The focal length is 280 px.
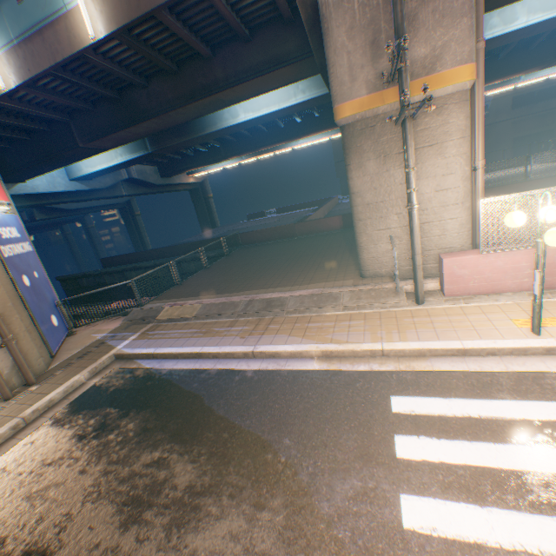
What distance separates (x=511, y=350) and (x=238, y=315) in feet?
21.0

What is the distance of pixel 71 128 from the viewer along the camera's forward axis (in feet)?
48.6

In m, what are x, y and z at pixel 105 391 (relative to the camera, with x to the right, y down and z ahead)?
(-4.07, 2.67, 6.55)

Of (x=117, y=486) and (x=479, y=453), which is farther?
(x=117, y=486)

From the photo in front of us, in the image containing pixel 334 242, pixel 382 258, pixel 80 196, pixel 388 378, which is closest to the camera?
pixel 388 378

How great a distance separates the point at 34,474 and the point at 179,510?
9.85 ft

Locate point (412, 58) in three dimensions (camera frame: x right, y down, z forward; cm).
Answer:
(316, -517, 655)

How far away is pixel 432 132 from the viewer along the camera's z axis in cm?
698

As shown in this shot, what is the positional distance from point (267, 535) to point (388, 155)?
8.11 meters

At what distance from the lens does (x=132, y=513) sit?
3.63 m

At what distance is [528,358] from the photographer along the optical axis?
184 inches

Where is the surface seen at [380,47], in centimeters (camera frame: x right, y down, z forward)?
(244, -552, 666)

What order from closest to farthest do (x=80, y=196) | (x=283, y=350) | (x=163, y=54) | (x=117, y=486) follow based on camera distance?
(x=117, y=486)
(x=283, y=350)
(x=163, y=54)
(x=80, y=196)

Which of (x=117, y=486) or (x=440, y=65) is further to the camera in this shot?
(x=440, y=65)

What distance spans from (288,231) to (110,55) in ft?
39.3

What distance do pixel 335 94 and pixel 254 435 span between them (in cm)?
812

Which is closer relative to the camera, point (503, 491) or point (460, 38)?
point (503, 491)

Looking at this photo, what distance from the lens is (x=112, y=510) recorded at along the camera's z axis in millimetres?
3740

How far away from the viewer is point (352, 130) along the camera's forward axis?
748cm

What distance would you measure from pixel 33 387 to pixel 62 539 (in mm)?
5020

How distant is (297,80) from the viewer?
1259 centimetres

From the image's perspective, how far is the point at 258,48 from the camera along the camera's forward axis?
36.2ft

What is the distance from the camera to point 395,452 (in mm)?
3656
